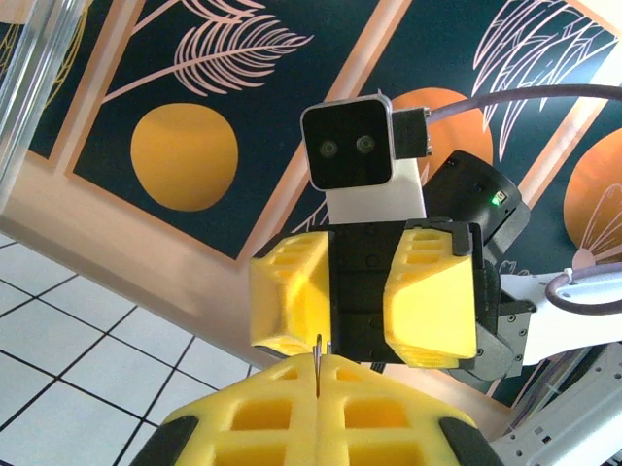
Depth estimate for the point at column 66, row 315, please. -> Close to 0.493 metres.
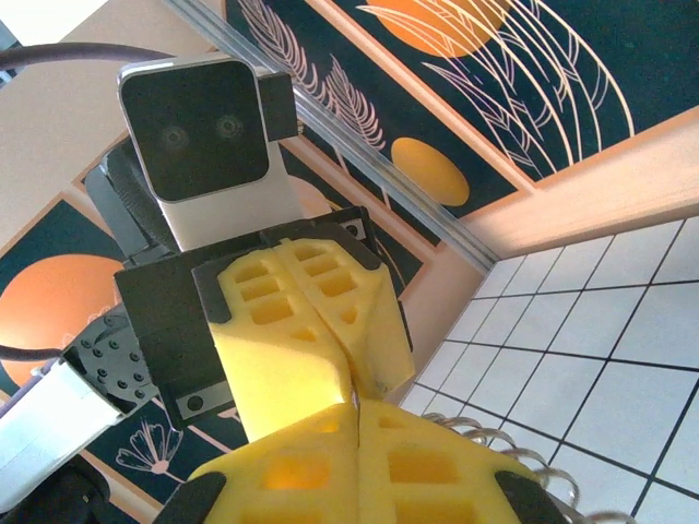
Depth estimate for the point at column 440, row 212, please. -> Close to 0.905 metres.
